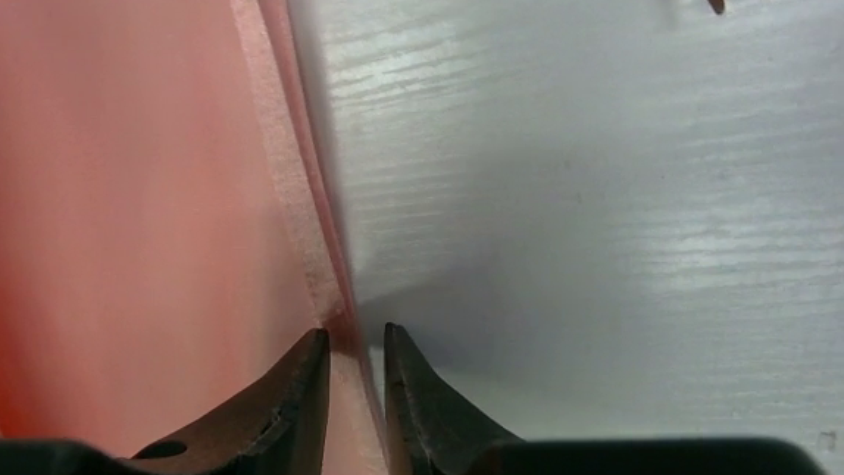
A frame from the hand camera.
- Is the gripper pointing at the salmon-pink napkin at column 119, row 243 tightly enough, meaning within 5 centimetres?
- no
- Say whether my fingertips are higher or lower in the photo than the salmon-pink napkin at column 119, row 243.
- In the photo, the fingertips appear lower than the salmon-pink napkin at column 119, row 243.
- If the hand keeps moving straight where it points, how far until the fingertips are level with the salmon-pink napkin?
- Looks like 3.2 centimetres.
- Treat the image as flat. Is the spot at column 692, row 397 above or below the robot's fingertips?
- In the image, the spot at column 692, row 397 is below the robot's fingertips.
